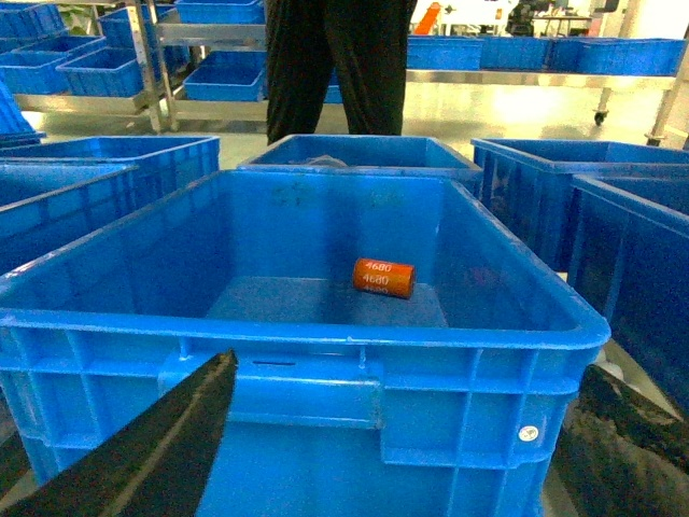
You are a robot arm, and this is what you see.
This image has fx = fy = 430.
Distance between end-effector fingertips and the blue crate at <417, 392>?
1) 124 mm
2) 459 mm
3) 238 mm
1
